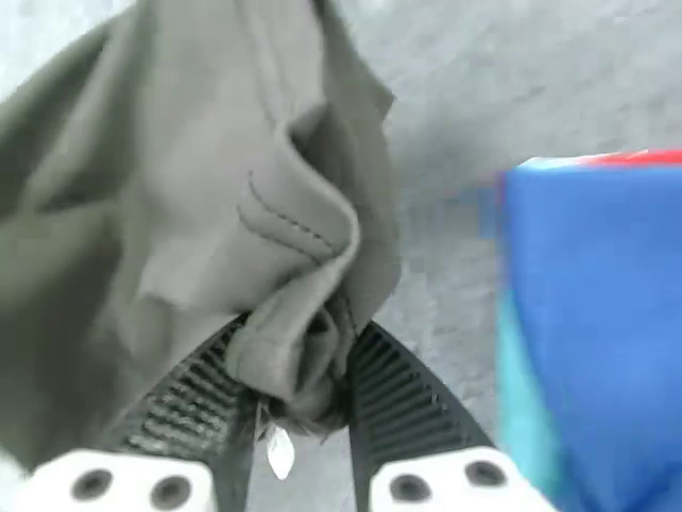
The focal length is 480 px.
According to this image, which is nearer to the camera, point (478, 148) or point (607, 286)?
point (607, 286)

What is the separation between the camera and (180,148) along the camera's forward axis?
0.430 feet

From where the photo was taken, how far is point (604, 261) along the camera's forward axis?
176mm

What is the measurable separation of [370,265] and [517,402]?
121mm

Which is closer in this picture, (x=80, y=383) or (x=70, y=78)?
(x=70, y=78)

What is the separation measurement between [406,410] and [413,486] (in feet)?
0.061

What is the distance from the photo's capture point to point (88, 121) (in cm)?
12.8

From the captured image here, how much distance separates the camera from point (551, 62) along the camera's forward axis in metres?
0.229

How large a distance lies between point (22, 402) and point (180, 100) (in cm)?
10.7

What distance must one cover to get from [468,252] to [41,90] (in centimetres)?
18.7

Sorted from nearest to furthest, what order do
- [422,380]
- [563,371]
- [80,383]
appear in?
[422,380] → [80,383] → [563,371]

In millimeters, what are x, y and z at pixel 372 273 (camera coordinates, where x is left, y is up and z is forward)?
(-9, -6, 119)

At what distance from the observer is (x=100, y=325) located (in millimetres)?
162

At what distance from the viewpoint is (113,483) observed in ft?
0.234

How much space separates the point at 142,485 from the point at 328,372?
5.0 cm

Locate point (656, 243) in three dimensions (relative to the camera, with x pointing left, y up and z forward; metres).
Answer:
(-0.114, 0.002, 0.172)

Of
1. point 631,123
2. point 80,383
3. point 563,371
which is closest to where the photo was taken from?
point 80,383

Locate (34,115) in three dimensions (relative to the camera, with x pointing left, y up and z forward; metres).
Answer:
(0.080, 0.036, 0.129)

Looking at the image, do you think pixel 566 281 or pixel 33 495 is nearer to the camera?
pixel 33 495

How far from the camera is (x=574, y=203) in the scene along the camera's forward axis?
18.0cm

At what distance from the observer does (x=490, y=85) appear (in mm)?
234

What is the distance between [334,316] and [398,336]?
13.7 centimetres

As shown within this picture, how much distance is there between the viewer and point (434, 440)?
0.086m
